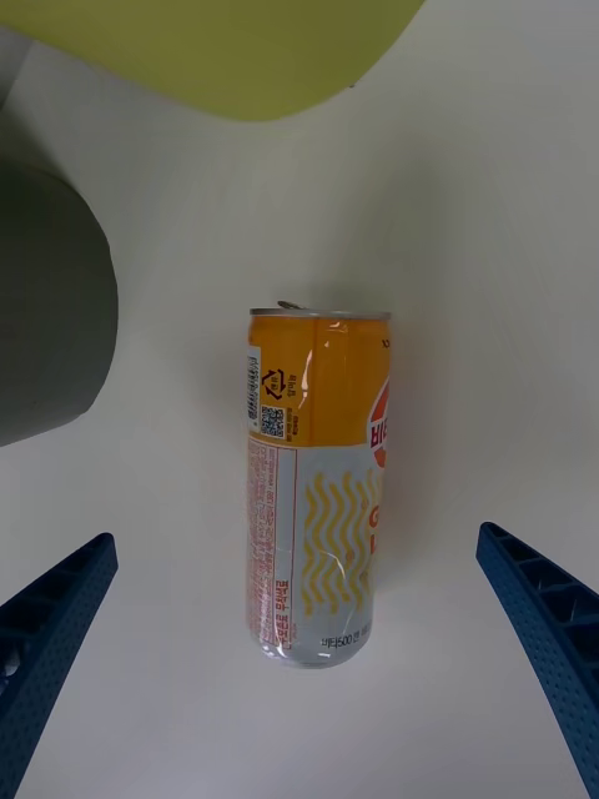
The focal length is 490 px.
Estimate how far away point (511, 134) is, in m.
0.168
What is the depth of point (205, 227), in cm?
23.3
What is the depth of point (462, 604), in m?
0.200
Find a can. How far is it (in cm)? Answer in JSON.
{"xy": [317, 403], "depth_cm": 16.1}
